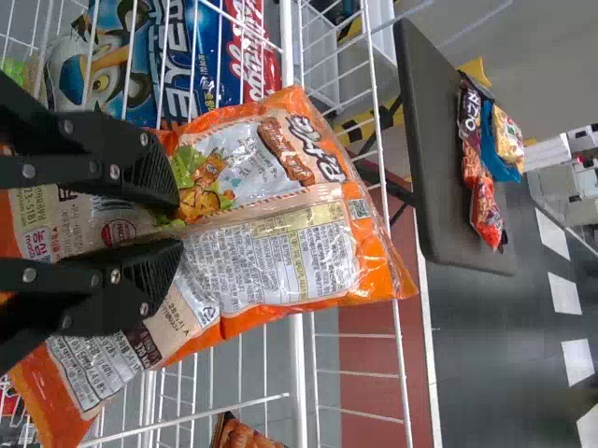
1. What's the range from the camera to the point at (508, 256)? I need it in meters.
1.342 m.
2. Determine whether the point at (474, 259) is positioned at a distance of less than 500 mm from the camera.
Nope.
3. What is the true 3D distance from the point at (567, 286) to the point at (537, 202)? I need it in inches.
56.6 in.
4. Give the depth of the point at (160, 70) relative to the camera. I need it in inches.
13.2 in.
